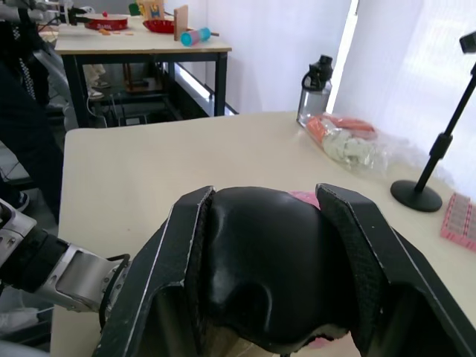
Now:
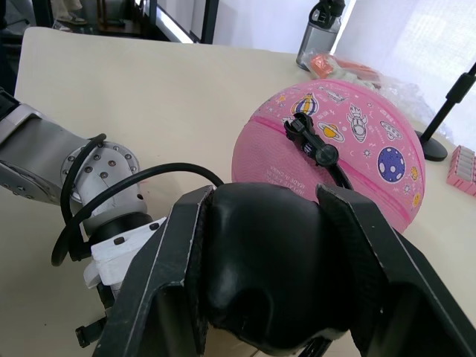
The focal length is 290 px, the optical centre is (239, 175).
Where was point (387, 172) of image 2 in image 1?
hidden
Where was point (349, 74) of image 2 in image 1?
[342, 133]
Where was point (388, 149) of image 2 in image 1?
hidden
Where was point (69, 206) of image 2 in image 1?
[107, 313]
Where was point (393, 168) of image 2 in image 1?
hidden
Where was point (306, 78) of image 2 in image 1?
[305, 137]
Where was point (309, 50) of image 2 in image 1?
[305, 113]
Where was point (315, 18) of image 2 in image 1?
[307, 85]
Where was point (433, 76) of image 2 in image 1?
[424, 124]
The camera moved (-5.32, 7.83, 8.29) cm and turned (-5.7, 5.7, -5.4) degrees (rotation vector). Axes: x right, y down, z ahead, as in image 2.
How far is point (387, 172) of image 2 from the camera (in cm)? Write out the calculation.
In image 1: hidden, so can't triangulate
Estimated depth: about 22.0 cm
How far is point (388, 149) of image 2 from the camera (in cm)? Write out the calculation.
In image 1: hidden, so can't triangulate
Estimated depth: about 22.3 cm
